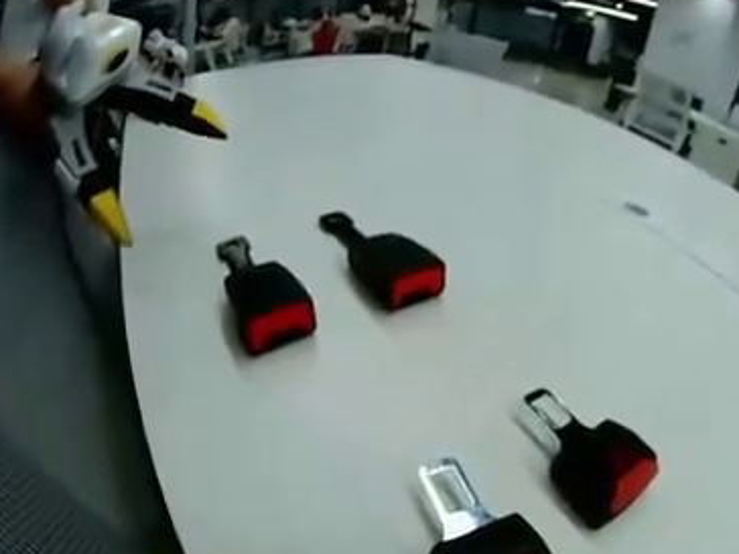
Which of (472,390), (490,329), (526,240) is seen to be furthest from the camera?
(526,240)

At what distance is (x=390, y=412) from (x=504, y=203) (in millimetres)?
332

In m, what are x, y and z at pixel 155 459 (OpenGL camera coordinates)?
(-0.127, -0.095, -0.209)

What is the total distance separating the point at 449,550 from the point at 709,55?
5394mm

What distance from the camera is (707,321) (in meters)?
0.328

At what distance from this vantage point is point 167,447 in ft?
0.710

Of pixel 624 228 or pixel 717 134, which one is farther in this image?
pixel 717 134

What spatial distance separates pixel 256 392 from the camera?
9.92 inches

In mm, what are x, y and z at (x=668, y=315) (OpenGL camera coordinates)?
(276, -25, -331)

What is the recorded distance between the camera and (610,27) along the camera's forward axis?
387.3 centimetres

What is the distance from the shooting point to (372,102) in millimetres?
908

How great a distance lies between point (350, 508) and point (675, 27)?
18.269ft

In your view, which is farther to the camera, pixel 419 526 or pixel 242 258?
pixel 242 258

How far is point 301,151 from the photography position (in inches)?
24.14

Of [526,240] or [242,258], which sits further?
[526,240]

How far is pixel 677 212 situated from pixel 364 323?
56.7 centimetres

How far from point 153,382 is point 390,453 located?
6.44 inches

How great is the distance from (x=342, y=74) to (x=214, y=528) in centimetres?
134.4

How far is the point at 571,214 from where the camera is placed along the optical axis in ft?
1.596

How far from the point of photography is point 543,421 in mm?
234

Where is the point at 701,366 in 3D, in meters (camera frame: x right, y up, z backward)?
(0.276, -0.064, -0.277)

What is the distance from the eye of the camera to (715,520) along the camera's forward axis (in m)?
0.166

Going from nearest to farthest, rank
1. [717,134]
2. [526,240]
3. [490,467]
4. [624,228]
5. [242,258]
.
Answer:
[490,467] < [242,258] < [526,240] < [624,228] < [717,134]
